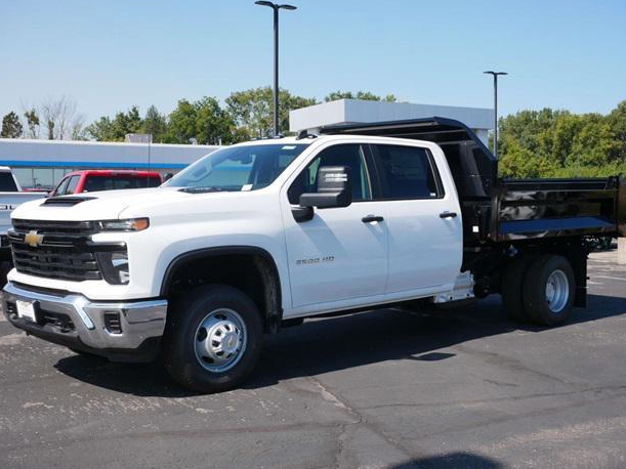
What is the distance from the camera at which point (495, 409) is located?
5.43m

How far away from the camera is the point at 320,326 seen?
28.2ft

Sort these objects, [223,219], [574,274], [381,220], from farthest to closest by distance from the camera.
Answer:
1. [574,274]
2. [381,220]
3. [223,219]

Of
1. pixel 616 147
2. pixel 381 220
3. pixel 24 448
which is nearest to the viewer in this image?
pixel 24 448

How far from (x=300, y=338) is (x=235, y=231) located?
2569 mm

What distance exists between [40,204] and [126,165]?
34668mm

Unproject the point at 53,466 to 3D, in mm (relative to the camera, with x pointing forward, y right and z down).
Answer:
(4237, -1519, 1360)

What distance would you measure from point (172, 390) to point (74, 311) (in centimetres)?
105

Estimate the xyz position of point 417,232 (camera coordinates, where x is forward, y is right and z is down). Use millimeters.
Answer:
(6953, 1009, -15)

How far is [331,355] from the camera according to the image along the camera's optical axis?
7.06 meters

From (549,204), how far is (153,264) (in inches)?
200

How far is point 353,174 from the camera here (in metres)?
6.72

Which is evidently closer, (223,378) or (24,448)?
(24,448)

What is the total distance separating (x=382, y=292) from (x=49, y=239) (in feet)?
9.82

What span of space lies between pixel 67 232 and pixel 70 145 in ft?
113

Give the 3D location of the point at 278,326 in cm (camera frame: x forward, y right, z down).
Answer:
(609, -29, 77)

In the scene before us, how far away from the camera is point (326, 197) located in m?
5.87

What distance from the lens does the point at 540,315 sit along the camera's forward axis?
838cm

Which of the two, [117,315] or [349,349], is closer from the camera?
[117,315]

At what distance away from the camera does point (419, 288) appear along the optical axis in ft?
23.4

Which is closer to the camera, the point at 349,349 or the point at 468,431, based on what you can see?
the point at 468,431

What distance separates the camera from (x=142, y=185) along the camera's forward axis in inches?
619

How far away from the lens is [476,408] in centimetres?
545
